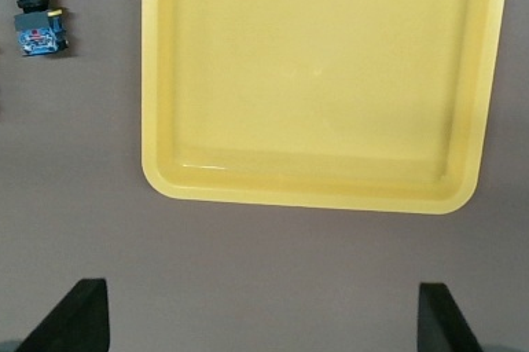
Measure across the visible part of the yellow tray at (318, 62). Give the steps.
True span ~ 33.1 cm
Edge pixels: (142, 57), (491, 80)
Span in pixels = sqrt((491 - 142)**2 + (80 - 57)**2) = 350 px
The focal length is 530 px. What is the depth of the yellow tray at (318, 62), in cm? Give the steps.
Distance from the camera = focal length * true span / span in pixels = 530 * 33.1 / 350 = 50.1 cm
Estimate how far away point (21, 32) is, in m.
0.492
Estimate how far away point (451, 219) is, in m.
0.567
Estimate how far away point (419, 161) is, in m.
0.552
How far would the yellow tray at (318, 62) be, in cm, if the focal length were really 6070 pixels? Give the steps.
Distance from the camera = focal length * true span / span in pixels = 6070 * 33.1 / 350 = 574.0 cm
